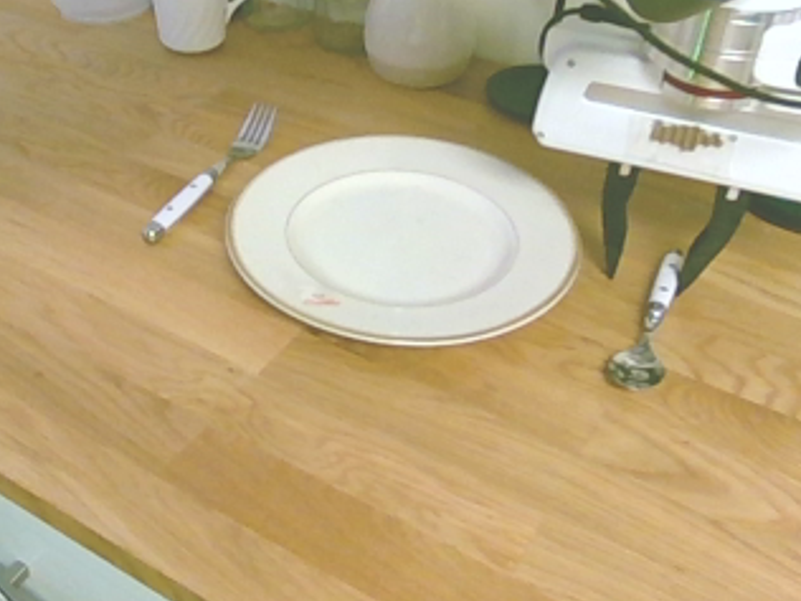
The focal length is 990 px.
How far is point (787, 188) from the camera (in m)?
0.601
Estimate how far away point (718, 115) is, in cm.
59.7
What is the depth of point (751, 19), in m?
0.532
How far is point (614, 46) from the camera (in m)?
0.604
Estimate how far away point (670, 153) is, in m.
0.621
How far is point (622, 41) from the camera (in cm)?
60.8
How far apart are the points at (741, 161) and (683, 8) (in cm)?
16.6
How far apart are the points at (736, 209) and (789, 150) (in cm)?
5.5
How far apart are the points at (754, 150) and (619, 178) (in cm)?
8.5
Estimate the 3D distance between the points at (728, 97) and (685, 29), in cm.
5.3
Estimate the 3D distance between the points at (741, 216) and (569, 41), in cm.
15.8
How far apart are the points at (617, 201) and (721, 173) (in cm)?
7.1
